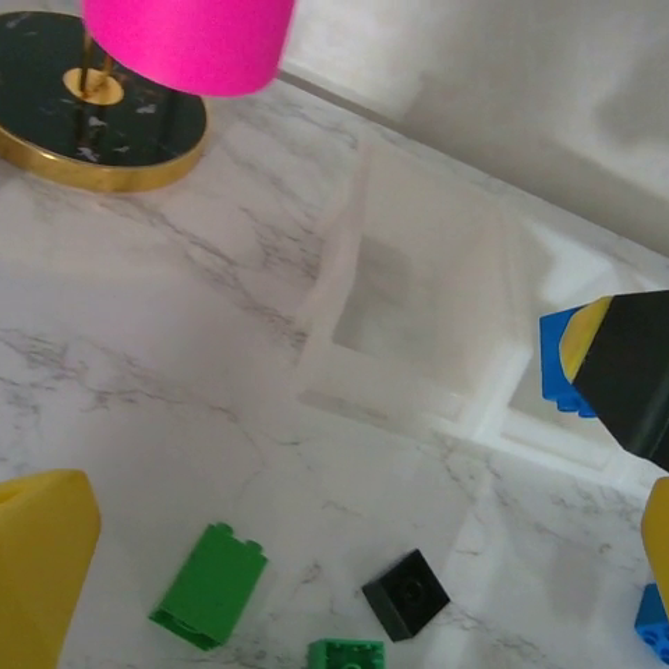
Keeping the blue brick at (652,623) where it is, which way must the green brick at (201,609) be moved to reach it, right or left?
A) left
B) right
B
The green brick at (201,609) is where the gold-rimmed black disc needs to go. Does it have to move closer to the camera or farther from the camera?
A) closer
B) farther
A
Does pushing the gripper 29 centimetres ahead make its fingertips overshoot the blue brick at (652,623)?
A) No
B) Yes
B
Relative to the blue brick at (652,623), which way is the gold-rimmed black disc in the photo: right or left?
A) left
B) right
A
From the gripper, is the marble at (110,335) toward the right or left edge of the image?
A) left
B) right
A
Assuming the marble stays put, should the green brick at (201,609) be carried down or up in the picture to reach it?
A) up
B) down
A
